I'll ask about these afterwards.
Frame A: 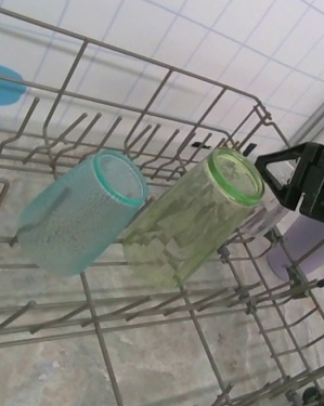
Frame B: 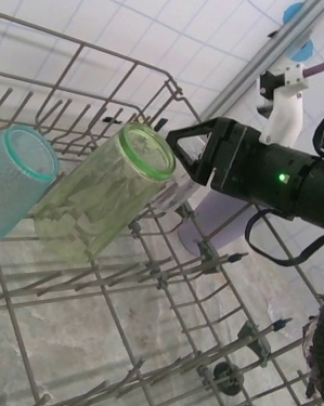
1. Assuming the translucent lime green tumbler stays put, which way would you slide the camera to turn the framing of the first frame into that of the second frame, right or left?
right
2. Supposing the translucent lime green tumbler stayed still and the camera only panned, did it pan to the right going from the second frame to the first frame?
no
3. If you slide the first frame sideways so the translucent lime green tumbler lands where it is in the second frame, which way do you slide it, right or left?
left
